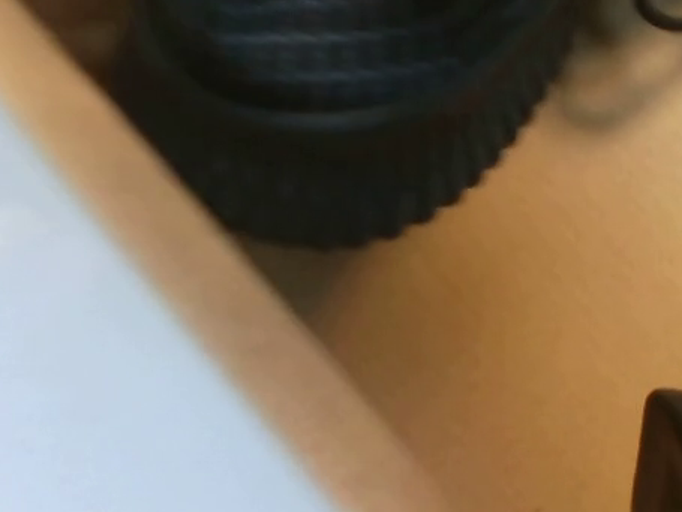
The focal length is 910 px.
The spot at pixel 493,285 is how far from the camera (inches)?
9.5 inches
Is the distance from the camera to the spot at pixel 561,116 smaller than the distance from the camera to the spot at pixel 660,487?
no
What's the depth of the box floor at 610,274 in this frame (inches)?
9.5 inches
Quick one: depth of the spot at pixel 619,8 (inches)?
10.2 inches
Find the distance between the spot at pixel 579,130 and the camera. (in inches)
10.0 inches
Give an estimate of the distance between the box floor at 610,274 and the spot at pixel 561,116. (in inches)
1.9 inches
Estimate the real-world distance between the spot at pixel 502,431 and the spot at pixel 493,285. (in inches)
1.5 inches
